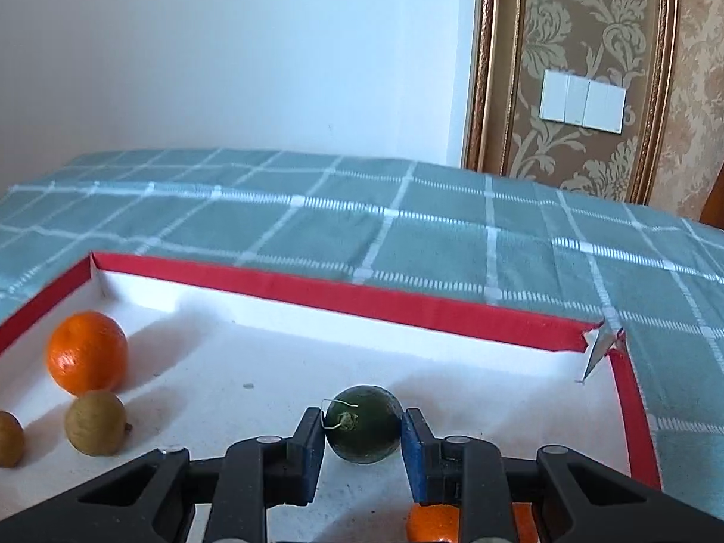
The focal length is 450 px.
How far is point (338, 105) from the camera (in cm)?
74.2
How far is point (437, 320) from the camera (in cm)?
22.4
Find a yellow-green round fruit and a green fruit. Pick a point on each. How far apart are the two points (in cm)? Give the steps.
Yellow-green round fruit: at (0, 438), depth: about 14.5 cm
Green fruit: at (361, 419), depth: about 13.2 cm
Offset in the image plane: about 16.3 cm
Depth offset = 14.5 - 13.2 = 1.3 cm
Straight-line distance = sqrt(offset in the image plane^2 + depth offset^2) = sqrt(16.3^2 + 1.3^2) = 16.4 cm
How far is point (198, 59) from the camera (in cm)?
67.8
